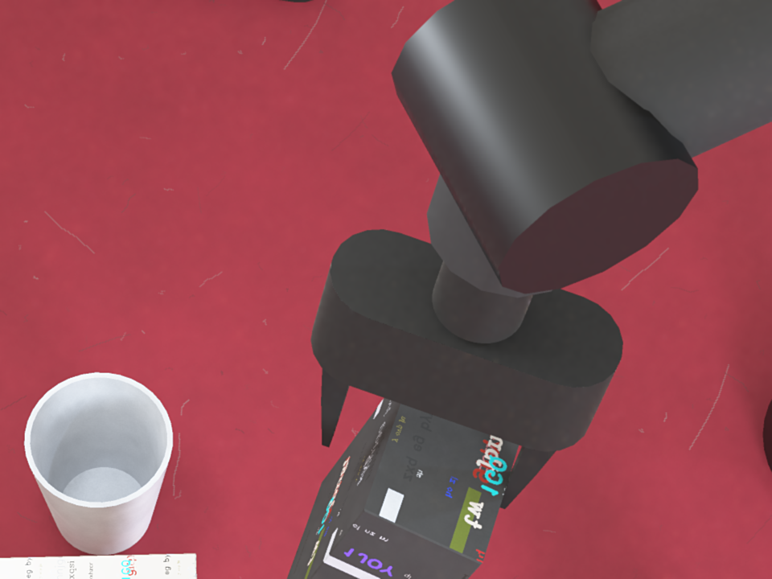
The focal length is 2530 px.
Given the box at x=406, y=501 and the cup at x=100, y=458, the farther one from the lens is the cup.
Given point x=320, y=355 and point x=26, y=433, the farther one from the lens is point x=26, y=433.
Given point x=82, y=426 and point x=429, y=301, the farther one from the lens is point x=82, y=426.
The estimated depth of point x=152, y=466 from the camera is 1.50 meters.
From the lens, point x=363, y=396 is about 1.58 meters away.
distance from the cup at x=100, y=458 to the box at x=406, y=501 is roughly 0.36 meters
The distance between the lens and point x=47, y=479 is 1.48 meters.
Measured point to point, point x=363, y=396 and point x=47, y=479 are 0.21 meters apart.
